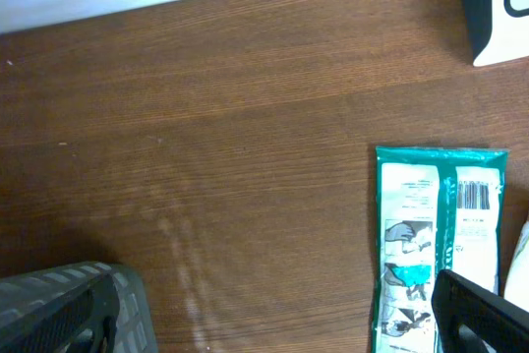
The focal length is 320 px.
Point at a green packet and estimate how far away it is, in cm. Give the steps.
Pixel: (438, 250)
Edge pixels: (375, 249), (500, 253)
Size in pixels = √((500 - 375)² + (253 - 249)²) = 125 px
Actual size ≈ 13.3 cm
Depth = focal length · actual size / size in pixels = 320 · 13.3 / 125 = 34.0 cm
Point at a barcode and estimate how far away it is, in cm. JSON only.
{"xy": [473, 195], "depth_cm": 34.4}
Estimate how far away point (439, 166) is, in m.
0.348
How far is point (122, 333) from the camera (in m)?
0.291
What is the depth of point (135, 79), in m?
0.393
